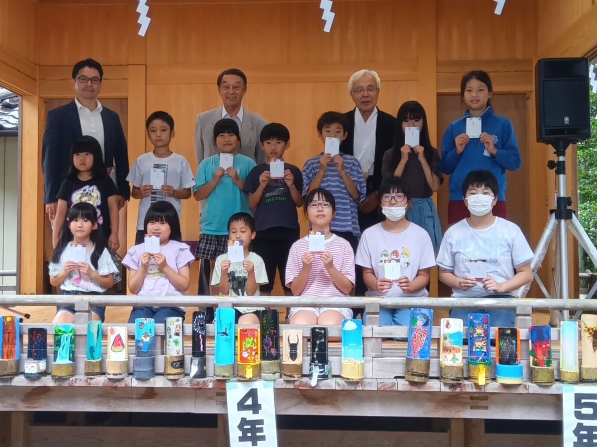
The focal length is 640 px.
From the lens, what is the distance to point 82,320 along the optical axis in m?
2.92

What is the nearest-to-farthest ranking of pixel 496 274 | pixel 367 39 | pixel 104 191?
pixel 496 274 → pixel 104 191 → pixel 367 39

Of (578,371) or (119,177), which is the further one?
(119,177)

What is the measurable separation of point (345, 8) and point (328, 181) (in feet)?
9.15

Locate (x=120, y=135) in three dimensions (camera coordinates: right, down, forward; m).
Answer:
(-1.30, -0.65, 4.64)

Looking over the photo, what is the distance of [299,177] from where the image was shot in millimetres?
4395

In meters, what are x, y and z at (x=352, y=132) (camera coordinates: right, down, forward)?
(0.39, -0.65, 4.57)

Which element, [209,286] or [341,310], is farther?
[209,286]

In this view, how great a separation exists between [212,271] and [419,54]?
327cm

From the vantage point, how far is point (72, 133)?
4.49m

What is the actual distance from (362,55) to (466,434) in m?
4.04

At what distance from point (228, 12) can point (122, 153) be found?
8.24ft

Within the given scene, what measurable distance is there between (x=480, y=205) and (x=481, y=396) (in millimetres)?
1144

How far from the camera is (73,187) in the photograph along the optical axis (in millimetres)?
4179

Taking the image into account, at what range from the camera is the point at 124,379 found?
2833 millimetres

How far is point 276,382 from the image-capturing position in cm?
277

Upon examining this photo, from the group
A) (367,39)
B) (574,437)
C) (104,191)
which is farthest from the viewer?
(367,39)

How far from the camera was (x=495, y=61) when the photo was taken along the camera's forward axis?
6226mm

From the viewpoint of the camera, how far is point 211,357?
287cm

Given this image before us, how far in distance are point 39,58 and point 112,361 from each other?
475 centimetres

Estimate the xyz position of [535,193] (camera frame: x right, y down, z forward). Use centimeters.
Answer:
(230, -29, 619)

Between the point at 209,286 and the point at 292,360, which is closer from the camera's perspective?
the point at 292,360

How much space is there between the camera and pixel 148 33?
6.50 meters
